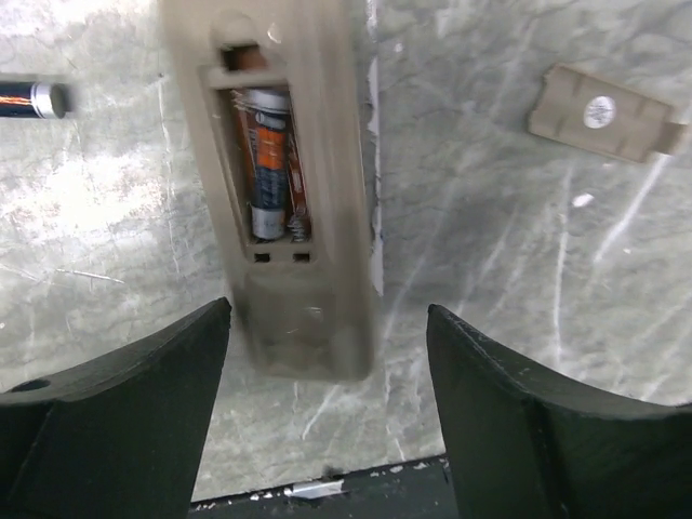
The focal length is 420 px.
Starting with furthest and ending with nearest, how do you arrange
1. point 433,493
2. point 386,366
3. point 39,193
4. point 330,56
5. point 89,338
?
point 433,493
point 386,366
point 89,338
point 39,193
point 330,56

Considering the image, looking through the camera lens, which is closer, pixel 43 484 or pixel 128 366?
pixel 43 484

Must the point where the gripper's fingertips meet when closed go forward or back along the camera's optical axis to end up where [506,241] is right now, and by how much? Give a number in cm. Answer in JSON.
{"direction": "forward", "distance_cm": 2.3}

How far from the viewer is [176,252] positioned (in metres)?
0.150

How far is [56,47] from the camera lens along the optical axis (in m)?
0.117

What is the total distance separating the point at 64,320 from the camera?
0.502 feet

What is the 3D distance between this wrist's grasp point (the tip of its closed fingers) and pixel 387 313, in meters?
0.037

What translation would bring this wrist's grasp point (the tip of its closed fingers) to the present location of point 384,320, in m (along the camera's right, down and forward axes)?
(0.023, 0.007, 0.029)

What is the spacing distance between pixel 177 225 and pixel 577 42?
5.90 inches

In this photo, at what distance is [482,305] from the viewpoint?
0.604ft

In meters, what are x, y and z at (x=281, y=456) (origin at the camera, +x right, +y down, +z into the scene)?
(-0.030, 0.094, 0.203)

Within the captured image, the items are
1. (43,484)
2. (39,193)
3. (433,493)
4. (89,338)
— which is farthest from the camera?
(433,493)

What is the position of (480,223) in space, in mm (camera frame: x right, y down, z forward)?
(53, -15, 166)

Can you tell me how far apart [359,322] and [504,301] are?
7.7 centimetres

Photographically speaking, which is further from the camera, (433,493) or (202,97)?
(433,493)

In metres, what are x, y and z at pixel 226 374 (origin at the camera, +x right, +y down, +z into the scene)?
(-0.049, 0.047, 0.176)

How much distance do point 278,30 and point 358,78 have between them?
0.121ft

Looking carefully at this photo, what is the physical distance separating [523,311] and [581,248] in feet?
0.120

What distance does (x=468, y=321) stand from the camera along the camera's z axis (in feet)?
0.612

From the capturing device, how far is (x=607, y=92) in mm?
150

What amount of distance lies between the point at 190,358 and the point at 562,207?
14.9 cm

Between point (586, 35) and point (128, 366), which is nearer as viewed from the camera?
point (128, 366)

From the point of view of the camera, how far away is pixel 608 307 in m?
0.198

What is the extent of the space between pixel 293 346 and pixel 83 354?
83 millimetres

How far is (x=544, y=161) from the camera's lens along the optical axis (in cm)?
15.9

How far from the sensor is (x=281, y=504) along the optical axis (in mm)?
216

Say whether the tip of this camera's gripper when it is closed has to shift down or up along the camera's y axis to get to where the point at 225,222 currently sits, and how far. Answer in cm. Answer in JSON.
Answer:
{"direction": "up", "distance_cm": 3.0}
